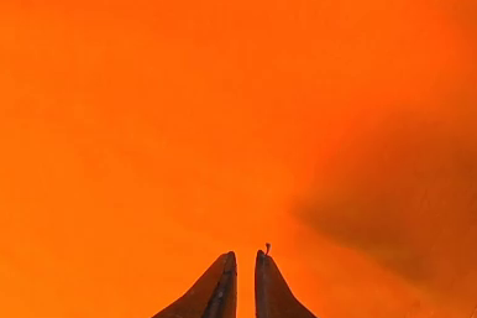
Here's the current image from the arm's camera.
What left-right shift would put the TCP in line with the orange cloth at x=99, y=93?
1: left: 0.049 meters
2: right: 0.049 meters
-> 1
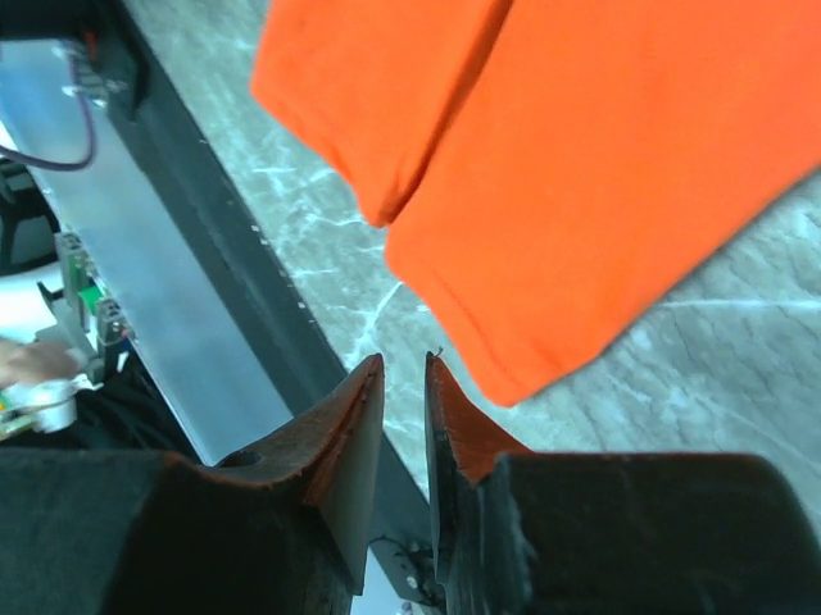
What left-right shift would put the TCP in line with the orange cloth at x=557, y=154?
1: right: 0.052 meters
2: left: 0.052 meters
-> 1
